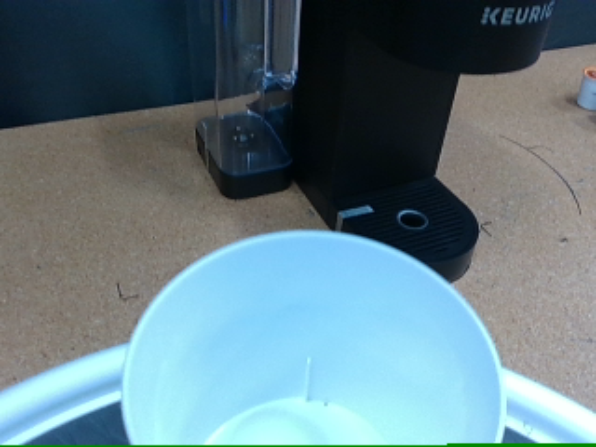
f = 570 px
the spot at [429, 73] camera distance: 19.0in
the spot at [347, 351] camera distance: 6.1in
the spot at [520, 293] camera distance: 19.3in
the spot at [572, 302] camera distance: 19.1in
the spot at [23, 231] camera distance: 20.2in
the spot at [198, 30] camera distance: 20.0in
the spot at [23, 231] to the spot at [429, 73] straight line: 15.0in
